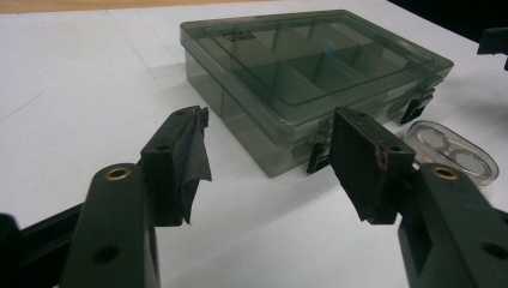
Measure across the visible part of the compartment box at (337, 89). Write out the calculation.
True span ≈ 19.1 cm
Edge pixels: (207, 100), (439, 82)
Span in pixels = √((439 - 207)² + (100 - 82)²) = 233 px
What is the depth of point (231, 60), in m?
0.172
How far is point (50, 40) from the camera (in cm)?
23.7
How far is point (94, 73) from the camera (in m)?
0.212
